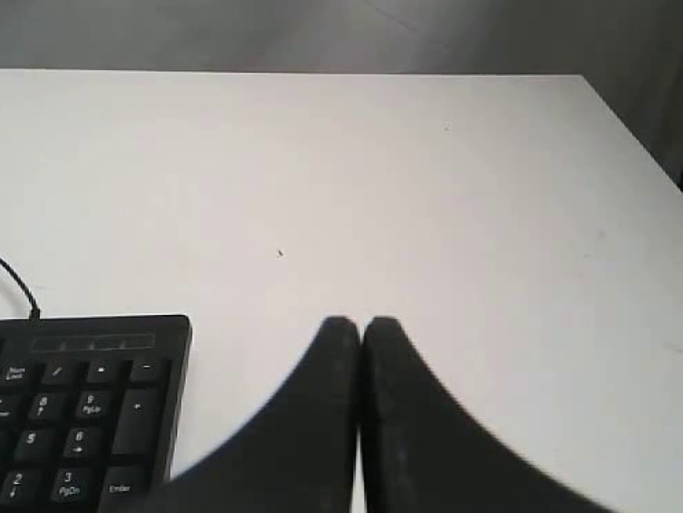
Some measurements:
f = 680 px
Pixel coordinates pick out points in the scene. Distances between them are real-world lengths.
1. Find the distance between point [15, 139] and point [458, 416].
54.0 centimetres
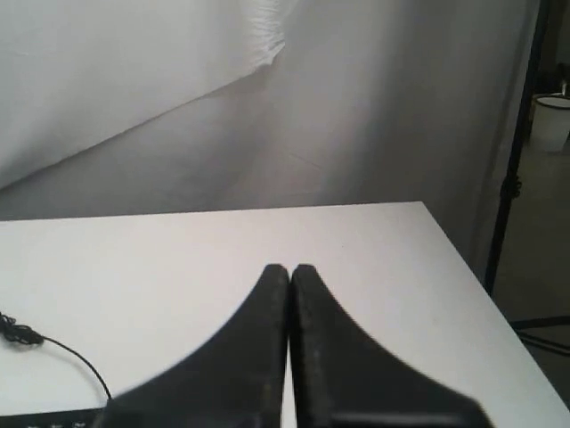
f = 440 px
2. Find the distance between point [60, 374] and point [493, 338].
45.6 centimetres
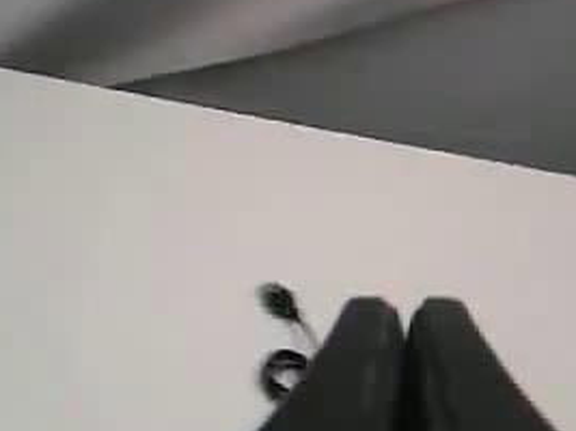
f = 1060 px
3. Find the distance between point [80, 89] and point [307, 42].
24.3 centimetres
